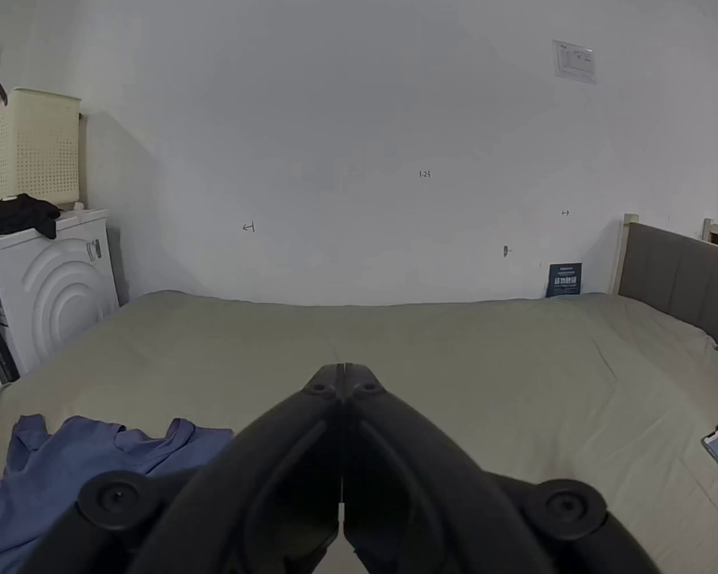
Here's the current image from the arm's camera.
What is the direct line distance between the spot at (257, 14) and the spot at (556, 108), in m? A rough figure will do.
Close to 1.21 m.
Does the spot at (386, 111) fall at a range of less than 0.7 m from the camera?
nope
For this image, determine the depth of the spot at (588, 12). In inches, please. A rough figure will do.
I'd say 32 in.
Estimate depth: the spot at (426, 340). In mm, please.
Looks like 908 mm.
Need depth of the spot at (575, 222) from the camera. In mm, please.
1140 mm, roughly.
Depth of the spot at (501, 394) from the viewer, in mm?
The spot at (501, 394) sits about 664 mm away.
